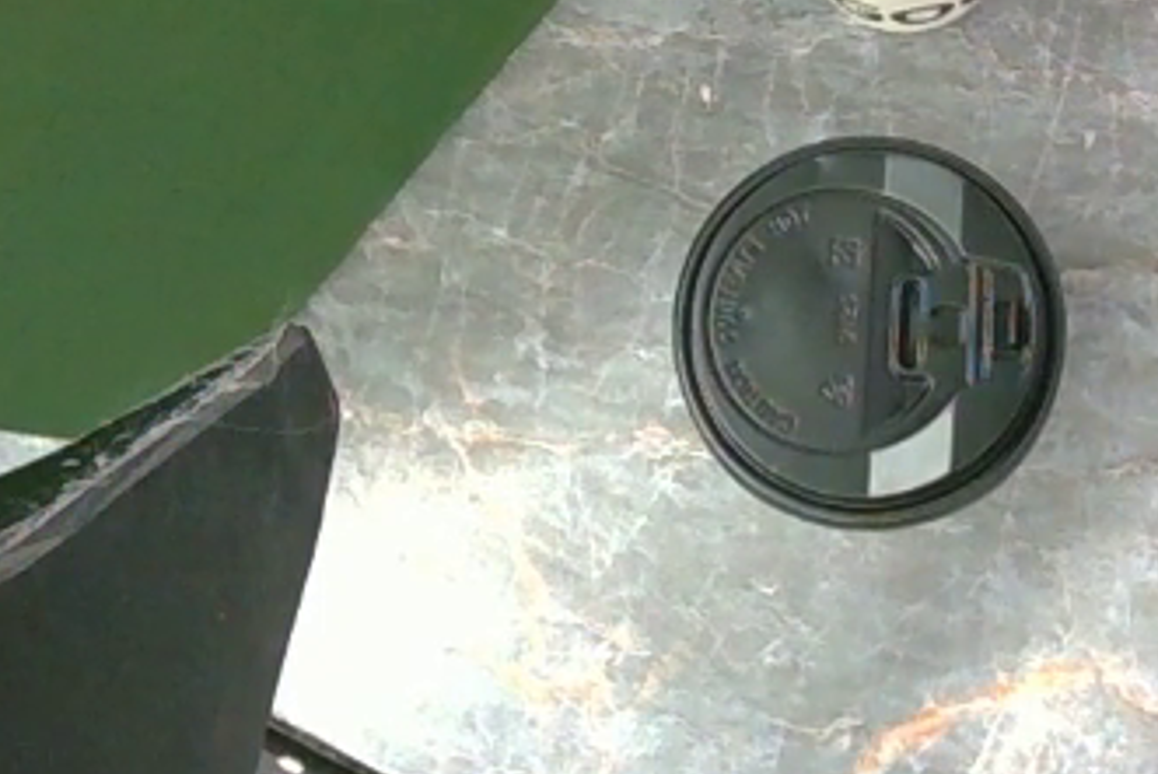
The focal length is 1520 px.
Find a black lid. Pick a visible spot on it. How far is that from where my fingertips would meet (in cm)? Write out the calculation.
Where the fingertips would meet: pixel (749, 365), depth ≈ 15.0 cm
Black lid: pixel (869, 285), depth ≈ 33.9 cm
Forward = object depth - fingertip depth = 33.9 - 15.0 = 18.9 cm
Right of the fingertips ≈ 2.5 cm
Down from the fingertips ≈ 0.4 cm
Distance = √(forward² + right² + down²) = √(18.9² + 2.5² + 0.4²) = 19.1 cm
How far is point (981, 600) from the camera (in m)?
0.435
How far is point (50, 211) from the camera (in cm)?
34.6
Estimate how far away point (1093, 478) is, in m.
0.439
